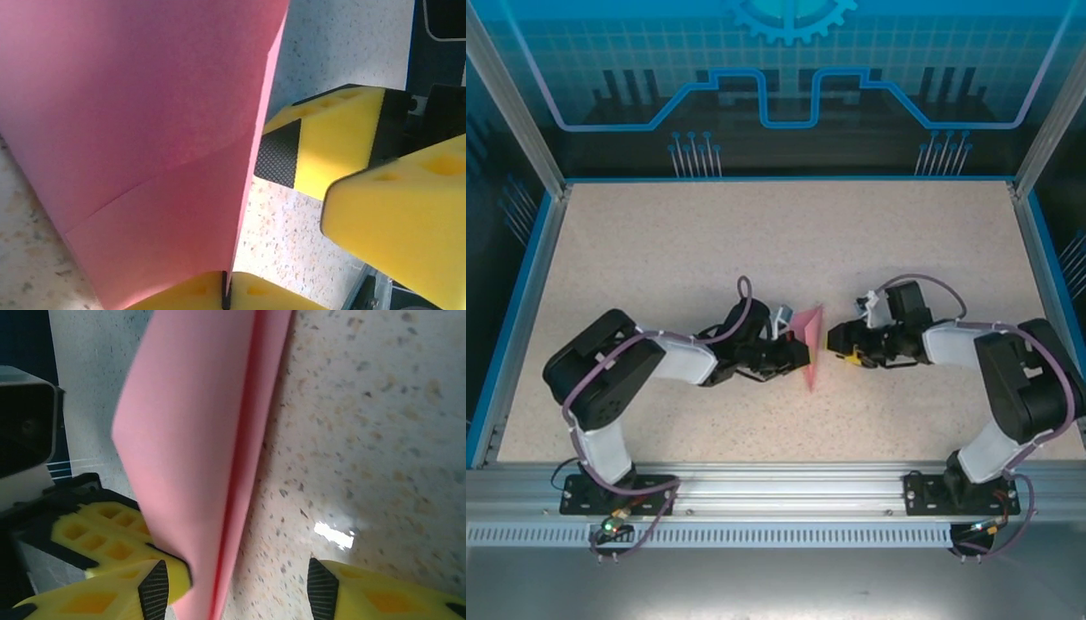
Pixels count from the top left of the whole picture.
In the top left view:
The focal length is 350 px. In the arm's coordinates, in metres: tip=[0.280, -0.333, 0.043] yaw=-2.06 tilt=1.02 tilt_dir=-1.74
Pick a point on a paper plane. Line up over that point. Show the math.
Paper plane: at (133, 102)
Going straight down, the gripper lands at: (183, 275)
Error right in the picture ~ -0.011 m
Error up in the picture ~ 0.050 m
Picture right, in the arm's axes = (cos(yaw), sin(yaw)) = (cos(-2.06), sin(-2.06)) = (-0.470, -0.883)
Picture up, in the arm's axes = (-sin(yaw), cos(yaw)) = (0.883, -0.470)
Move = error right * picture right + error up * picture up = -0.011 * (-0.470, -0.883) + 0.050 * (0.883, -0.470) = (0.049, -0.014) m
Target = tip + move = (0.280, -0.333) + (0.049, -0.014) = (0.329, -0.347) m
Distance to move = sqrt(0.049**2 + (-0.014)**2) = 0.051 m
Lined up to begin with (within 0.02 m)? 0.051 >= 0.02, so no
